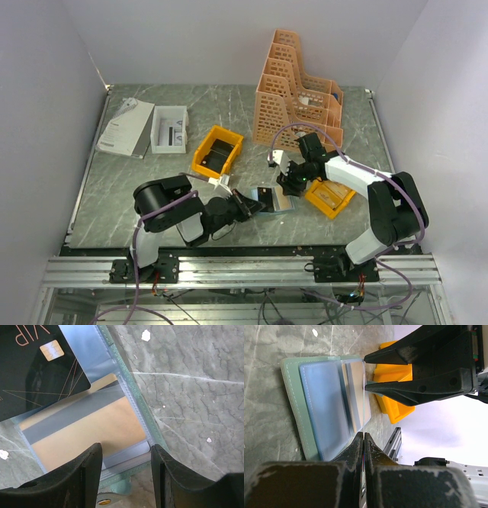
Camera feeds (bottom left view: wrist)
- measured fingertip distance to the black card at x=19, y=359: 0.090 meters.
